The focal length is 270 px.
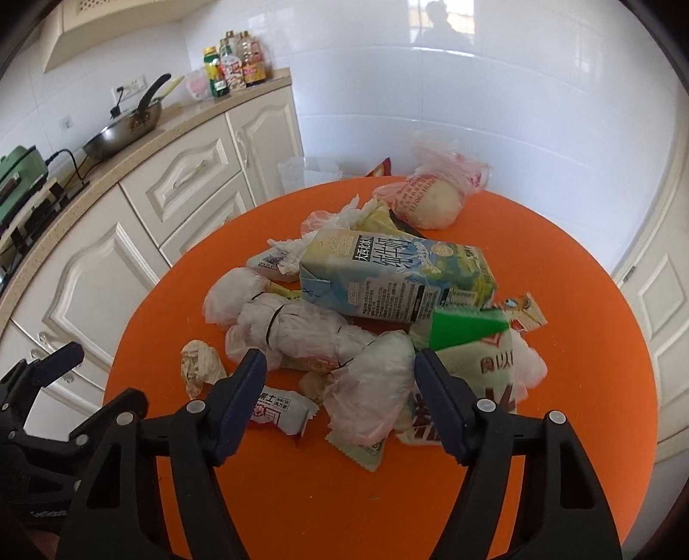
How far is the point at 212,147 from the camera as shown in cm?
65.4

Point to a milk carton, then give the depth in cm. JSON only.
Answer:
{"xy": [401, 276], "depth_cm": 14.5}

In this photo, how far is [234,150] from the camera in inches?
29.23

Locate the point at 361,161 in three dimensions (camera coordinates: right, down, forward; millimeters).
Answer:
(99, -532, 1070)

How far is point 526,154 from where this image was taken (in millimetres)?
737

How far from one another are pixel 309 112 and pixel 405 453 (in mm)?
1183

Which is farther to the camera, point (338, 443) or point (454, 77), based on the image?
point (454, 77)

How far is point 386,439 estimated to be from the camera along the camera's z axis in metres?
0.140

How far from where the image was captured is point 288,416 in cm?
14.2

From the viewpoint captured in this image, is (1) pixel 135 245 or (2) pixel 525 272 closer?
(2) pixel 525 272

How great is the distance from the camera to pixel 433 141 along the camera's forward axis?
23.4cm

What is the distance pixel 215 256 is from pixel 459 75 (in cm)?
95.6

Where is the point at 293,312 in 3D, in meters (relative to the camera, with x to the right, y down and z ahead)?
(-0.028, 0.017, 0.158)

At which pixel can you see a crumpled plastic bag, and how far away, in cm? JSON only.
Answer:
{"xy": [370, 388], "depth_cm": 11.4}

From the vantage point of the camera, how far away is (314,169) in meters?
0.932

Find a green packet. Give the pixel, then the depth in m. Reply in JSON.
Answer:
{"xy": [465, 330], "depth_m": 0.119}

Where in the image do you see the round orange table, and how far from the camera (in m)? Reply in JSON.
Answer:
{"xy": [560, 276], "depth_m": 0.200}

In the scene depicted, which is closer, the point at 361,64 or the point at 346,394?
the point at 346,394

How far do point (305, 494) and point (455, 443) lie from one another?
0.111m

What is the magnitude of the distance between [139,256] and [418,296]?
68.2cm

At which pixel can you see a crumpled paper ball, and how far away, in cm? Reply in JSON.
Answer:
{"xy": [200, 364], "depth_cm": 15.8}

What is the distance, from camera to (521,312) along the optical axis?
16.2 cm
